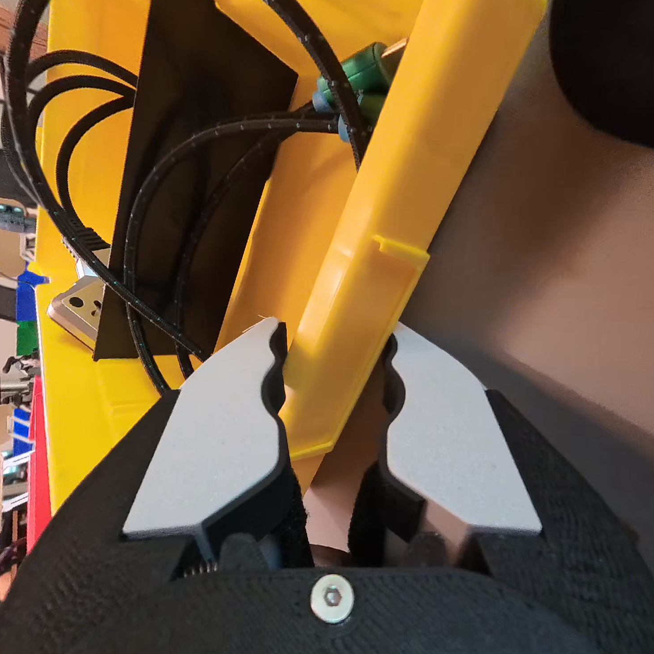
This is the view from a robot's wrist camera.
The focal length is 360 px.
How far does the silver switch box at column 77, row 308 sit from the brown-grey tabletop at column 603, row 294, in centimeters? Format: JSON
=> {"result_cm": 26.5}
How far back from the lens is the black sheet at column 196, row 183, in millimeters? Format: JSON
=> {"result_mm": 201}
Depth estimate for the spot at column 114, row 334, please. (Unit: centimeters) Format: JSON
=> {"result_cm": 21.8}
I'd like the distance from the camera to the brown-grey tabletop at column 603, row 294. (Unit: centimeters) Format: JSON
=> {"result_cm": 9.6}
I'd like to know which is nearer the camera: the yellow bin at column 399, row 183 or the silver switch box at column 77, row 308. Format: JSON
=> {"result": "yellow bin"}
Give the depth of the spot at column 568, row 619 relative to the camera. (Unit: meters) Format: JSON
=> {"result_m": 0.046}
